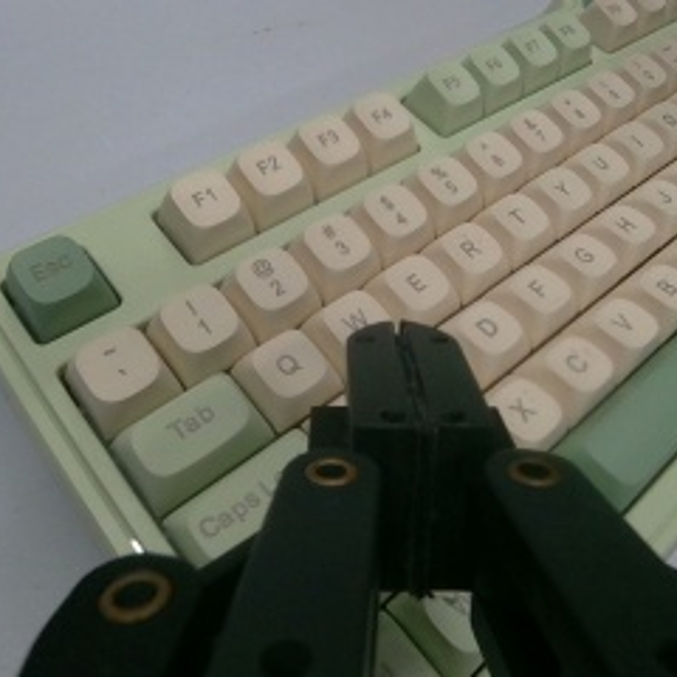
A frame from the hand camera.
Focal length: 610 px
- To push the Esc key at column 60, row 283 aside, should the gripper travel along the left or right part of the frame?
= left
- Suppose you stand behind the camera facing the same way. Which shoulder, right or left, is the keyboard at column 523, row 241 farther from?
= left
